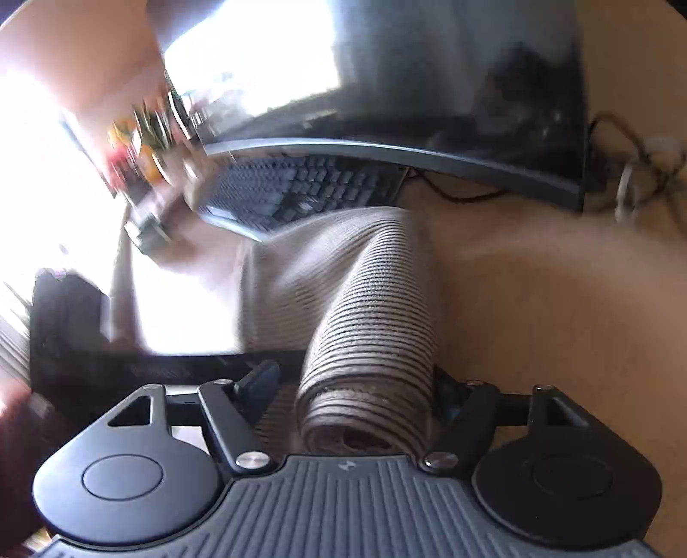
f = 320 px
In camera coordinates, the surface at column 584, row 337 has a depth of 0.167m.
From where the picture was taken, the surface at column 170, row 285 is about 0.389m away.
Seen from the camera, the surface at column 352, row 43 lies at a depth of 0.185m.
